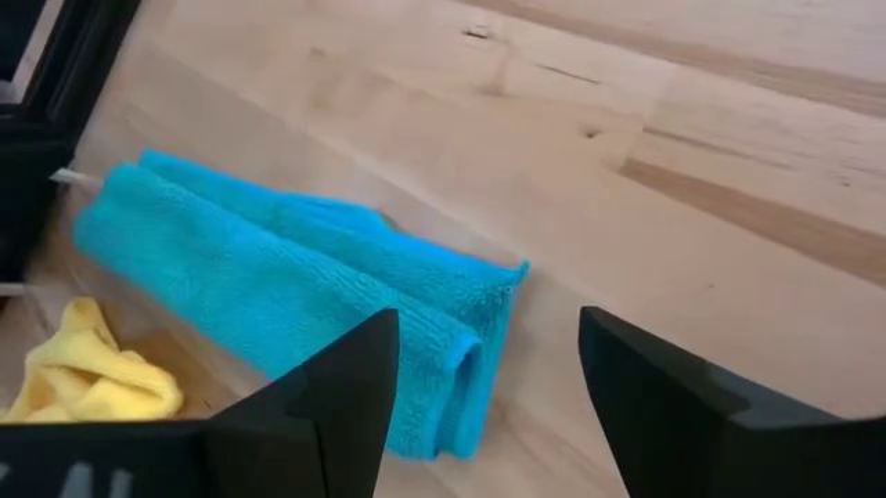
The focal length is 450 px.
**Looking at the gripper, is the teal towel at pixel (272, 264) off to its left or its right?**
My answer: left.

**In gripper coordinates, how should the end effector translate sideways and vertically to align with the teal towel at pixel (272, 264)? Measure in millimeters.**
It's 91 millimeters to the left and 22 millimeters down.

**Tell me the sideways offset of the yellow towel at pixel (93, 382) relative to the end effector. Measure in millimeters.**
It comes to 210 millimeters to the left.

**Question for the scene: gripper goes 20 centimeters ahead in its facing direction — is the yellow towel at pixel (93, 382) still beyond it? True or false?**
false

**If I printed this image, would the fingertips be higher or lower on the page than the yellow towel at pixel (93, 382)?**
In the image, the fingertips appear higher than the yellow towel at pixel (93, 382).

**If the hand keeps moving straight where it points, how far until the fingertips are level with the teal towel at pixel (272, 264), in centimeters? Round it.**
About 9 centimeters.

